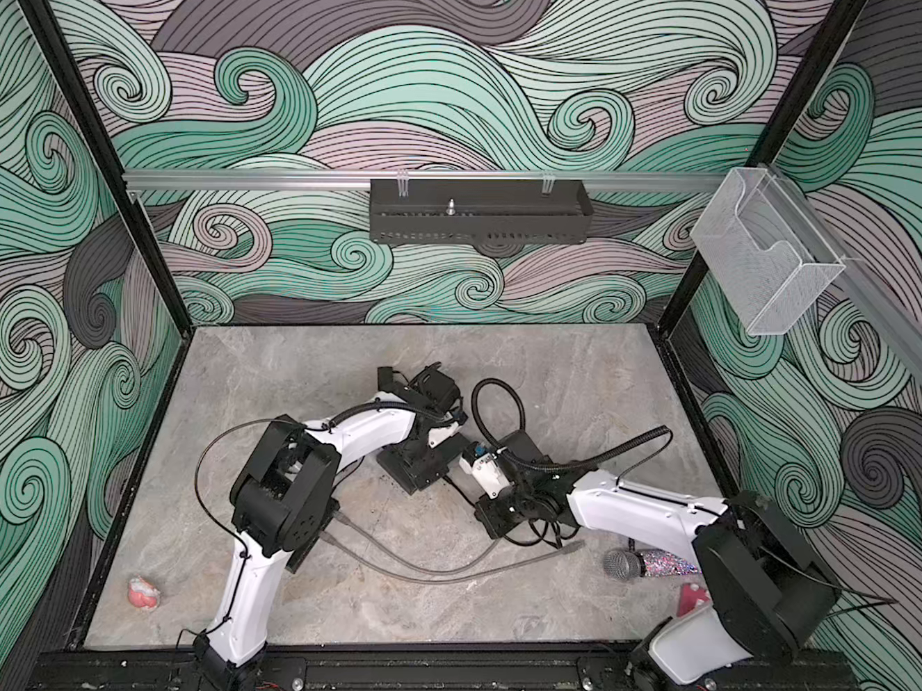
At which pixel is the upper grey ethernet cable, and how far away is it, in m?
(386, 548), 0.886 m
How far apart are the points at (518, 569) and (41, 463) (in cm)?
79.3
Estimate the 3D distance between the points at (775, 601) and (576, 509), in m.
0.22
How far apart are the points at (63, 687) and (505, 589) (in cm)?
69.2
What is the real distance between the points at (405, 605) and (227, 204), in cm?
84.3
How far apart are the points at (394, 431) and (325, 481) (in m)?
0.16
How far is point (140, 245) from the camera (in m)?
1.08
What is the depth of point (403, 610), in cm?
82.3
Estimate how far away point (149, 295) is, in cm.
112.9
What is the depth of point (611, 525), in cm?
59.4
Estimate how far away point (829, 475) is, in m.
0.81
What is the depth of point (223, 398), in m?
1.11
